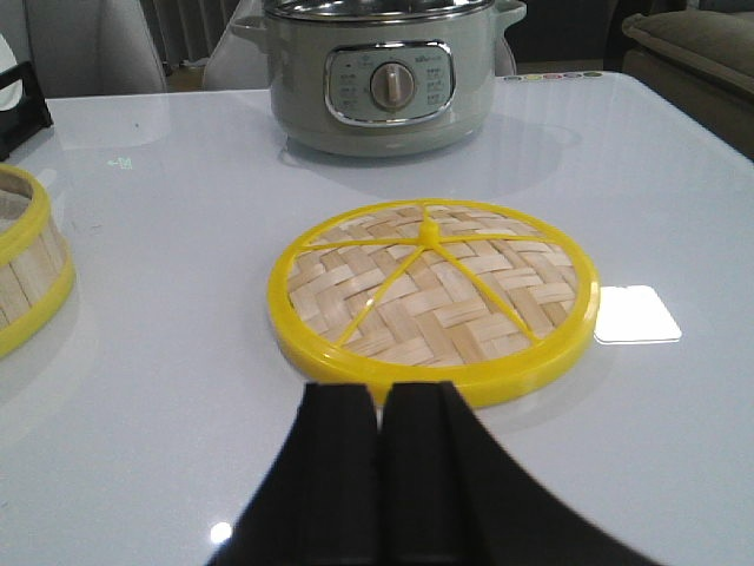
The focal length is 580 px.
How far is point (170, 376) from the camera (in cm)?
35.2
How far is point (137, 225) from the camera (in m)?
0.513
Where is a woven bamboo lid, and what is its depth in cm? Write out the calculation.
Pixel: (473, 295)
Edge pixels: (268, 294), (597, 309)
Size in the image = sqrt((597 - 268)^2 + (309 - 294)^2) = 329 px
Real size: about 20.8 cm
Depth = focal length * real size / size in the image = 580 * 20.8 / 329 = 36.7 cm
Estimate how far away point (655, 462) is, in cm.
28.8
